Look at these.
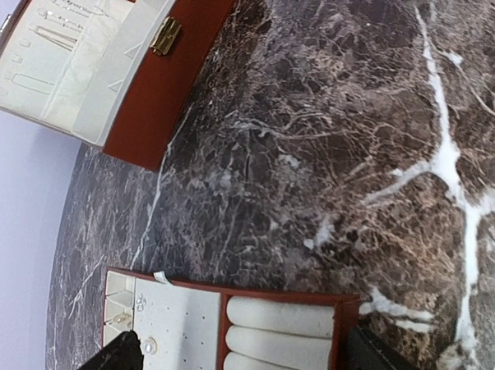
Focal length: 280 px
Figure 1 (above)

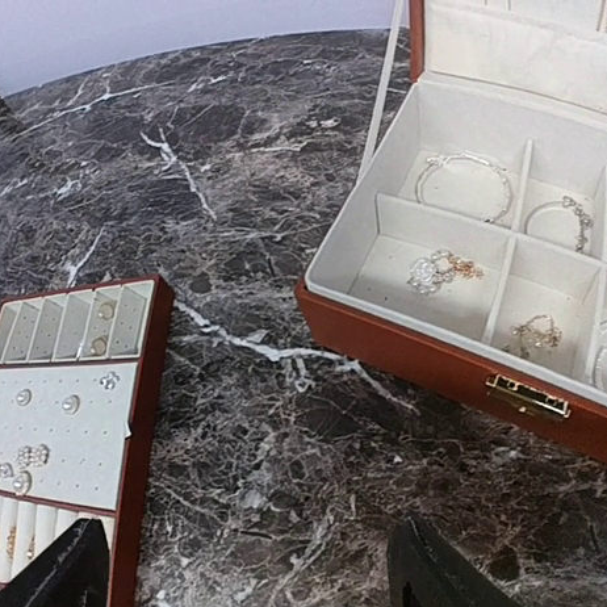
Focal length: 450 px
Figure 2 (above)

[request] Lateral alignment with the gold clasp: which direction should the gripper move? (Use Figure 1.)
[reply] left
